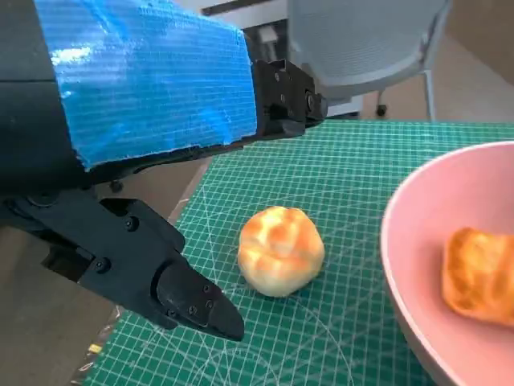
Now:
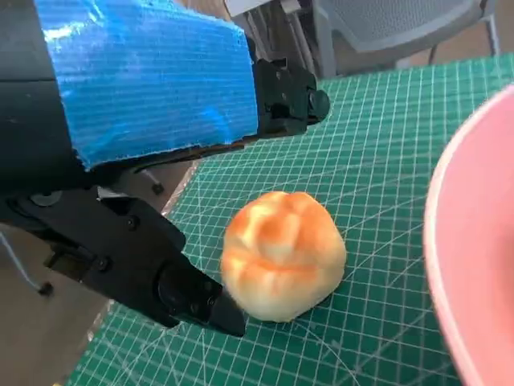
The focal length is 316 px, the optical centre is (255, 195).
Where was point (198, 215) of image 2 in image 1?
[206, 219]
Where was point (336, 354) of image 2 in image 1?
[316, 316]
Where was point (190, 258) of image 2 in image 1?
[203, 251]
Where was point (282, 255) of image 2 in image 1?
[286, 250]
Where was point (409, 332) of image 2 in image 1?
[362, 303]
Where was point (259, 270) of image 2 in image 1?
[270, 259]
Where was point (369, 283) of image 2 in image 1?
[337, 272]
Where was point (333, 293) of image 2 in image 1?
[314, 279]
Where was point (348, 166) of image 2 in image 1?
[323, 190]
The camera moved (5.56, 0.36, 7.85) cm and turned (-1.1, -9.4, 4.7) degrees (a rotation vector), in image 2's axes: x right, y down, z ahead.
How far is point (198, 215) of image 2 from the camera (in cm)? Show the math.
Same point in image 1: (206, 219)
Lens distortion: small
Without the rotation = (206, 219) rotated by (1.1, 9.4, -4.7) degrees = (260, 214)
Parallax in x = 260 - 198 = 62 px
Pixels from centre = 260 - 255 = 5 px
Depth = (focal length * move right - pixels from centre * move ahead) / parallax = (316 * 5.56 - 5 * 7.85) / 62 = (1756.96 - 39.25) / 62 = 1717.71 / 62 = 27.7 cm
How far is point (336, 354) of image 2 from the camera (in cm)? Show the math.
Same point in image 1: (316, 316)
Lens distortion: small
Without the rotation = (316, 316) rotated by (1.1, 9.4, -4.7) degrees = (381, 307)
Parallax in y = 307 - 354 = -47 px
Pixels from centre = 307 - 195 = 112 px
Depth = (focal length * move down - pixels from centre * move ahead) / parallax = (316 * 0.36 - 112 * 7.85) / (-47) = (113.76 - 879.2) / (-47) = -765.44 / (-47) = 16.3 cm
